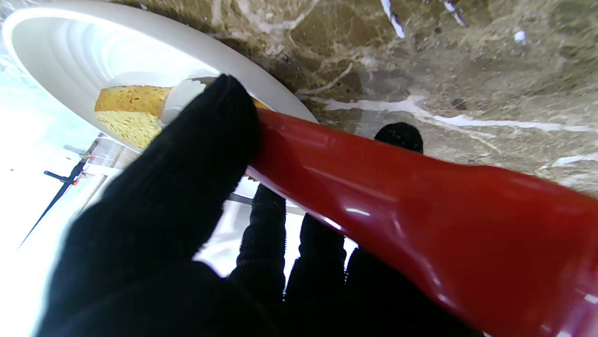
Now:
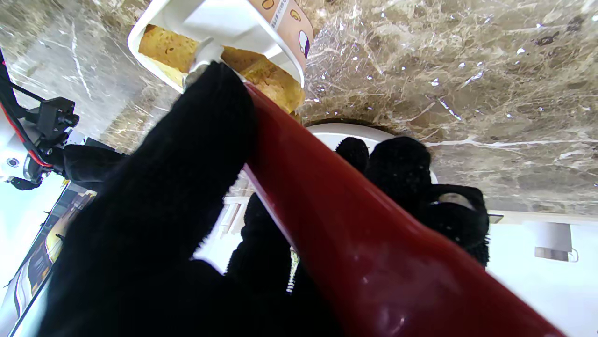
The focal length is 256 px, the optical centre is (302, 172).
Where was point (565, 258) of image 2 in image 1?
hidden
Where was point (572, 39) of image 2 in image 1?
out of view
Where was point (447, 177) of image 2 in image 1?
hidden
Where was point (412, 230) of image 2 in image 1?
on the gripper
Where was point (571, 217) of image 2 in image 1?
hidden
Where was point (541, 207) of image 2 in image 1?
hidden
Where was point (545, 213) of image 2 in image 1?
hidden
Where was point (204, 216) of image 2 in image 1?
on the gripper
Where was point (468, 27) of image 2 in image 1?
out of view
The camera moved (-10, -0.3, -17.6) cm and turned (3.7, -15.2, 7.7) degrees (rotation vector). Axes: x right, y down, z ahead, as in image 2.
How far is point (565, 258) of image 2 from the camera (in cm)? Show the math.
In image 1: hidden, so can't triangulate
Depth by eye ≈ 45.3 cm
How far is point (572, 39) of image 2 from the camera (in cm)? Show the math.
In image 1: out of view, so can't triangulate
Depth by eye ≈ 17.5 cm
